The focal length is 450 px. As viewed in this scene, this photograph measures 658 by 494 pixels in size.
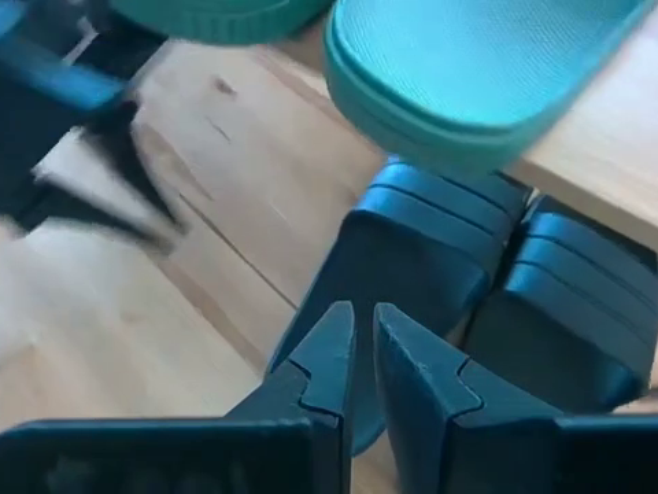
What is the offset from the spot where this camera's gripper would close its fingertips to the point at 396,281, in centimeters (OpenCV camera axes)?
(2.5, 0.0, 13.0)

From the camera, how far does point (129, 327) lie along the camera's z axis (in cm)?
28.2

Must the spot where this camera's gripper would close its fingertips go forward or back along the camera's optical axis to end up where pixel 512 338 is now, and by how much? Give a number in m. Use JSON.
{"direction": "forward", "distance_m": 0.121}

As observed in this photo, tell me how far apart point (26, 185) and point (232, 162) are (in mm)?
153

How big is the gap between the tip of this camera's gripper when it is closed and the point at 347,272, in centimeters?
13.9

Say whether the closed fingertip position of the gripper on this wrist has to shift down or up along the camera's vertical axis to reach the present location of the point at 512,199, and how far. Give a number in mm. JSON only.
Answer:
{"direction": "up", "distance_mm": 46}

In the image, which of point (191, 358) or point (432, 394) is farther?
point (191, 358)

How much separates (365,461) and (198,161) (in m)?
0.23

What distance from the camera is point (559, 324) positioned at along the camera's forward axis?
8.86 inches

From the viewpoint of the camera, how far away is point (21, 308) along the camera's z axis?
28.7 centimetres

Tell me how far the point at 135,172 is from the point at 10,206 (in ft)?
0.18

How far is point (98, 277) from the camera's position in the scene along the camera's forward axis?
293 mm

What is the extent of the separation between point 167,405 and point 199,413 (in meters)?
0.02

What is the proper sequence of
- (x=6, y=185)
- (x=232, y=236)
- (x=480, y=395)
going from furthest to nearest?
(x=232, y=236), (x=6, y=185), (x=480, y=395)

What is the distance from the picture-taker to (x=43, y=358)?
0.28m

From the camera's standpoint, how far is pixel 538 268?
9.29 inches

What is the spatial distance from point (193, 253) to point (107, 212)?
86mm

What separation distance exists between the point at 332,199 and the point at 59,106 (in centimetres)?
17.5

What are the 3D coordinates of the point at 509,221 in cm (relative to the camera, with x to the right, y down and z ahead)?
(10.1, -1.4, 24.8)

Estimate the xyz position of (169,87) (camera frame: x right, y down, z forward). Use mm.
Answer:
(-123, -123, 344)

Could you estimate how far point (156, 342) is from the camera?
27.9 centimetres

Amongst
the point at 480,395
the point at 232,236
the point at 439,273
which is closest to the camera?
the point at 480,395

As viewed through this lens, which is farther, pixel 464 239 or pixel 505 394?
pixel 464 239

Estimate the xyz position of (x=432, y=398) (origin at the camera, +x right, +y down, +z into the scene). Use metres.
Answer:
(0.015, 0.022, 0.065)

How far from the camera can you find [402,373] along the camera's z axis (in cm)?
8.0

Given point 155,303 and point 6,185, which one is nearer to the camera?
point 6,185

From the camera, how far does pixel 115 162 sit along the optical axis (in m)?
0.21
